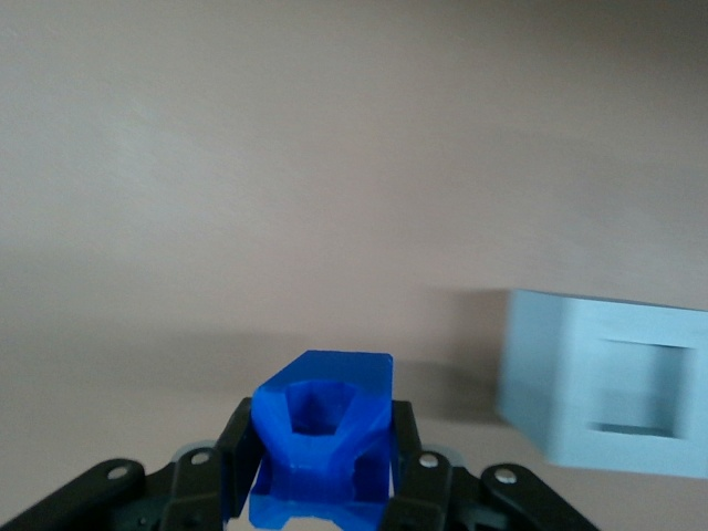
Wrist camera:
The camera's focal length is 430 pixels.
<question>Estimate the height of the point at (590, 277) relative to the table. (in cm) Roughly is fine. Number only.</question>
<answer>0</answer>
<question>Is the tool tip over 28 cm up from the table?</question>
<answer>No</answer>
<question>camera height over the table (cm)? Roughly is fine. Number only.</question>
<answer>30</answer>
